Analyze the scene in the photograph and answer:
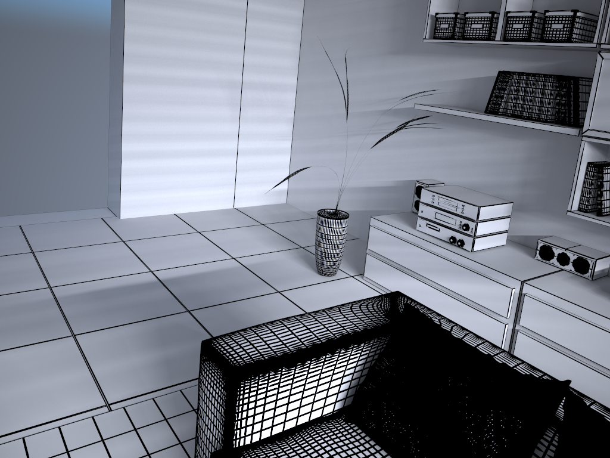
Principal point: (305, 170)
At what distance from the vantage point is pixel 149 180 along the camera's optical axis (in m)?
4.46

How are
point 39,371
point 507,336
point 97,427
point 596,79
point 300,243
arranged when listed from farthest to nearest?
point 300,243
point 507,336
point 596,79
point 39,371
point 97,427

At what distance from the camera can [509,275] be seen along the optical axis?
271 centimetres

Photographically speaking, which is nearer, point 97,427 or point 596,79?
point 97,427

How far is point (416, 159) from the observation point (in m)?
3.91

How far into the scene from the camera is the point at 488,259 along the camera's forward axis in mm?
2918

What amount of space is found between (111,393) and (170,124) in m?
2.65

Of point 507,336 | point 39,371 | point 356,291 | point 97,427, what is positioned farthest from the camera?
point 356,291

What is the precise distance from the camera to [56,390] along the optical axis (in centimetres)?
218

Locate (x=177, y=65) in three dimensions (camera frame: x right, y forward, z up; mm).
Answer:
(-1066, 4382, 877)

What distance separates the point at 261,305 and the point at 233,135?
2105 millimetres

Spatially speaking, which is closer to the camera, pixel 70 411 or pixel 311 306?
pixel 70 411

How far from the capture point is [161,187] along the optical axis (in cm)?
454

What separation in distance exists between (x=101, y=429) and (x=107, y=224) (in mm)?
2456

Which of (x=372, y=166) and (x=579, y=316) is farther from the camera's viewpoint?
(x=372, y=166)

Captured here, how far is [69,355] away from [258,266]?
1.46 metres

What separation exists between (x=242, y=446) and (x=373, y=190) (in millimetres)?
2931

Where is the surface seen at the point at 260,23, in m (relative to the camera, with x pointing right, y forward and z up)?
(-0.40, 4.74, 1.33)

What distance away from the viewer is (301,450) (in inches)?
61.6

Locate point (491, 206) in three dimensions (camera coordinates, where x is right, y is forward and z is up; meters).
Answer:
(1.06, 2.99, -0.21)

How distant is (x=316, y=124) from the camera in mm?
4894

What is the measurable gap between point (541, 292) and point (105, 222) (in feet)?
10.7

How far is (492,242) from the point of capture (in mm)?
3081
